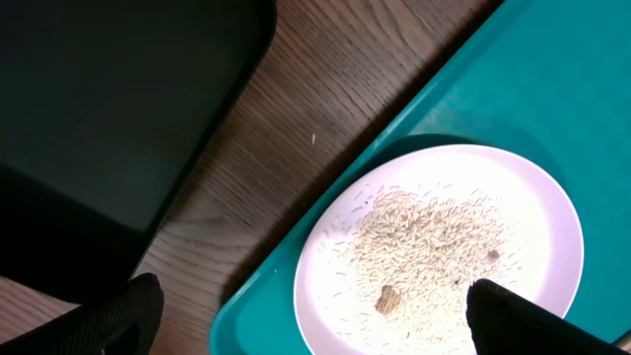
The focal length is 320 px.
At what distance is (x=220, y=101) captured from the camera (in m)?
0.179

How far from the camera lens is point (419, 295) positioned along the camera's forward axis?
21.3 cm

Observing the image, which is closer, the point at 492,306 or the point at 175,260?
the point at 492,306

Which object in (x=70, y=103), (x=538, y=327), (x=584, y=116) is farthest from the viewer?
(x=584, y=116)

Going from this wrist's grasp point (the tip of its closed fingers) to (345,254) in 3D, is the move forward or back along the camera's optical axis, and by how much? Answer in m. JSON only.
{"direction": "forward", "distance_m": 0.104}

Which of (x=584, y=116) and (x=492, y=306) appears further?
(x=584, y=116)

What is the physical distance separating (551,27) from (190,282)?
27.1cm

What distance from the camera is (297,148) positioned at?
19.2 centimetres

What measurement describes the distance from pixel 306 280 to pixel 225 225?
6.2cm

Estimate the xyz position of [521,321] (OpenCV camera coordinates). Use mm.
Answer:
(46, 32, 72)

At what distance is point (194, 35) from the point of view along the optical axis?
0.169 metres

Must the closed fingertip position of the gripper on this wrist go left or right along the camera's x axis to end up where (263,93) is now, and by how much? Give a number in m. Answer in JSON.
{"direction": "left", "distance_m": 0.030}

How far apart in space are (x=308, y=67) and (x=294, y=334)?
181 mm

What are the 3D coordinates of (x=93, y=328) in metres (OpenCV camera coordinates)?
(-0.047, 0.032, 0.067)

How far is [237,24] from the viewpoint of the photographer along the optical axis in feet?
0.555

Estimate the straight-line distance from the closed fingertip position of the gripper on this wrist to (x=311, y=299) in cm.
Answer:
11.6

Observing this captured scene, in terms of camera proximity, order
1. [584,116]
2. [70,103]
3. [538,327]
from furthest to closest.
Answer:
[584,116], [70,103], [538,327]

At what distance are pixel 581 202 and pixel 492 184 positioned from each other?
79mm

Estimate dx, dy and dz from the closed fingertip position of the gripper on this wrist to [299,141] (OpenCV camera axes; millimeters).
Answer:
(-10, -56, 96)

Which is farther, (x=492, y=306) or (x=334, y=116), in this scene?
(x=334, y=116)

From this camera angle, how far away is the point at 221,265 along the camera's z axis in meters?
0.211

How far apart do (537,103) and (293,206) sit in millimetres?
163

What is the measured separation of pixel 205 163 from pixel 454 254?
0.167 meters

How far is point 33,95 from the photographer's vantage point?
0.558 ft

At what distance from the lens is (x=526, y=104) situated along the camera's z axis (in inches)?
7.62

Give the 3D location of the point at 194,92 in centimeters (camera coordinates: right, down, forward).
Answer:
(-6.8, -4.8, 17.7)

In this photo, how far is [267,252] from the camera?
0.211 m
